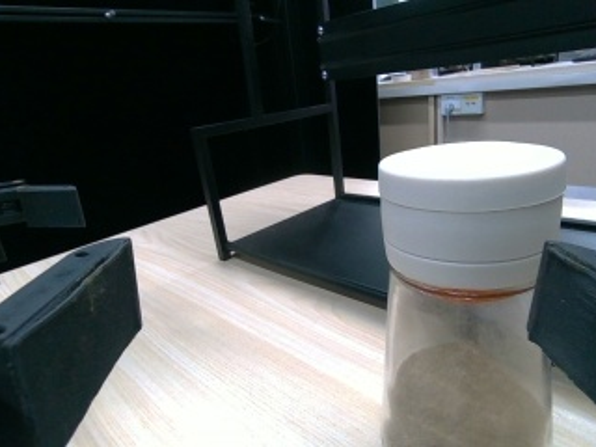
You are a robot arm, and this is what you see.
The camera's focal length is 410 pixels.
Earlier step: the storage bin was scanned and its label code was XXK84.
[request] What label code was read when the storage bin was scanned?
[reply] XXK84
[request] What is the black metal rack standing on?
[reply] The black metal rack is standing on a light wood-patterned table.
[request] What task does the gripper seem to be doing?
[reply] Probably grasping or moving a seasoning jar
[request] How far away does the point at (159, 216) sit from the point where this was shot (centimetres)?
[reply] Around 140.2 cm
[request] What is the depth value of the point at (578, 62) (centimetres)?
[reply] Around 139.1 cm
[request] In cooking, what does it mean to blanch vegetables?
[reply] Boil briefly, then cool in ice water
[request] Would you say the point at (103, 77) or the shaker jar located at (466, 308) is farther from the camera?
[reply] The point at (103, 77)
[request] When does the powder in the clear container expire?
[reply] I can't tell from the photo when it expires.
